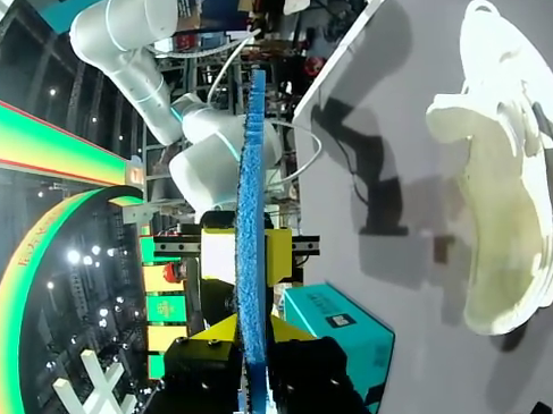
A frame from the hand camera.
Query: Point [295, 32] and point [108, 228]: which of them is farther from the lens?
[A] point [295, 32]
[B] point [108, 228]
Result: B
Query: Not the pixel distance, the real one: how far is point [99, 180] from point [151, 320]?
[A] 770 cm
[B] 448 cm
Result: B
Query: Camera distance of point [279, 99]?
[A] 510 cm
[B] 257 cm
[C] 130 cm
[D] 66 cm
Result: B
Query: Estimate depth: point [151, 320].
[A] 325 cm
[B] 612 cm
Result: B
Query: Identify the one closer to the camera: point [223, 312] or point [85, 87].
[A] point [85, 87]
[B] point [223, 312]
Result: B
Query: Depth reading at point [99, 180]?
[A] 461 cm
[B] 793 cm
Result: A
